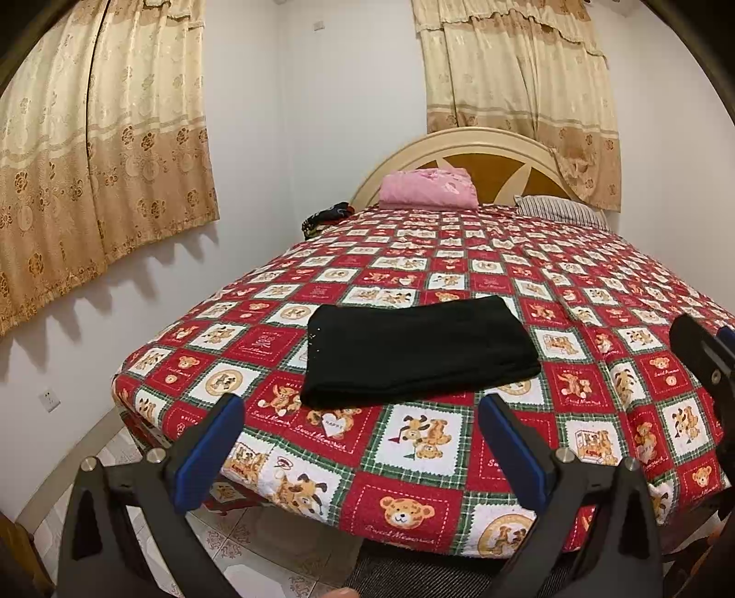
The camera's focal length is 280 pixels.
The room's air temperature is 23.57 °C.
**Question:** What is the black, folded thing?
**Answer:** A folded piece of cloth

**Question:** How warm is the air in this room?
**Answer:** The air in the room is 23.57 °C.

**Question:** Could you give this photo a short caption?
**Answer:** Robot grippers facing a neatly made bed

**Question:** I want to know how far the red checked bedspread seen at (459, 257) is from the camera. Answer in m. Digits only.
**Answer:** 0.67

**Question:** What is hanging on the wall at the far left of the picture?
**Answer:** A floral curtain

